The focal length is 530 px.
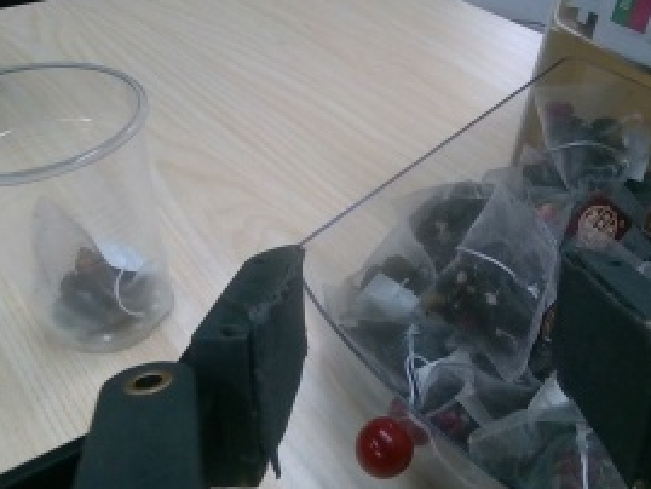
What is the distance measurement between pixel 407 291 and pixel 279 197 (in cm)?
11.9

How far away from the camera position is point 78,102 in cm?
20.3

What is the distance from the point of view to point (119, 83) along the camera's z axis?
0.632 ft

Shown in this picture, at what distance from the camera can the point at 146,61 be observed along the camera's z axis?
1.293ft

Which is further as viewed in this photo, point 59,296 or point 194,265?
point 194,265

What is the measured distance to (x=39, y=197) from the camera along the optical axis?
0.157 meters

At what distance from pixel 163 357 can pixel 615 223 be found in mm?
186

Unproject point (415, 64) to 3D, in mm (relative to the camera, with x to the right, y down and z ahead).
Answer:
(69, -137, 396)

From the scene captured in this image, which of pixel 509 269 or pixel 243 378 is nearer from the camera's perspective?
pixel 243 378

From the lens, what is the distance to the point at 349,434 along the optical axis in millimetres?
194

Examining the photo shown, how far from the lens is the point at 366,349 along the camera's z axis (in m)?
0.174

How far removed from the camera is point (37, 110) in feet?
0.659

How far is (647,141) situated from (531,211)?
66 mm

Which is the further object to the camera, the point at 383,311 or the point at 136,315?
the point at 136,315

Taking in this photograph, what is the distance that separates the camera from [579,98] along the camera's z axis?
0.203 meters

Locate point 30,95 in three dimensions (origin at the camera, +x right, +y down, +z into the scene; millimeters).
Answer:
(-103, -53, 197)

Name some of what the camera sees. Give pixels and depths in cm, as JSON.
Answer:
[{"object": "small red knob", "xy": [383, 449], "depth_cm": 15.3}, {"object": "cup", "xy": [20, 185], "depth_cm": 15.1}]
